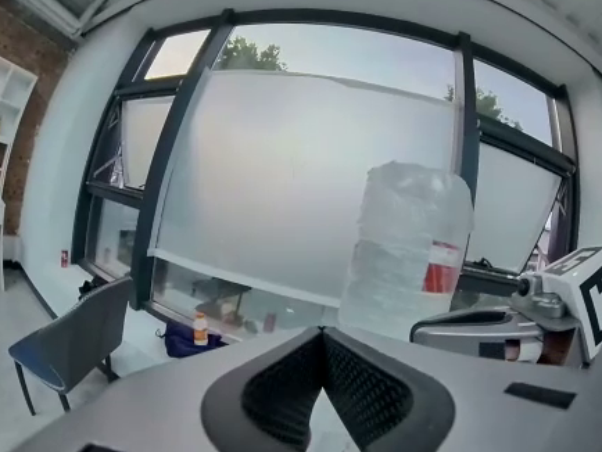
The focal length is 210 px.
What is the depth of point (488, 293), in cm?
88.0
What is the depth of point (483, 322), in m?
0.157
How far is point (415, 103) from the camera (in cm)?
102.6
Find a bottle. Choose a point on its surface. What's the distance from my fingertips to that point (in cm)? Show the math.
Where the fingertips would meet: pixel (339, 318), depth ≈ 11.0 cm
Bottle: pixel (411, 251), depth ≈ 37.6 cm
Ahead = object depth - fingertip depth = 37.6 - 11.0 = 26.6 cm
Right of the fingertips ≈ 15.4 cm
Down from the fingertips ≈ 0.2 cm
Straight-line distance = sqrt(ahead^2 + right^2 + down^2) = sqrt(26.6^2 + 15.4^2 + 0.2^2) = 30.7 cm
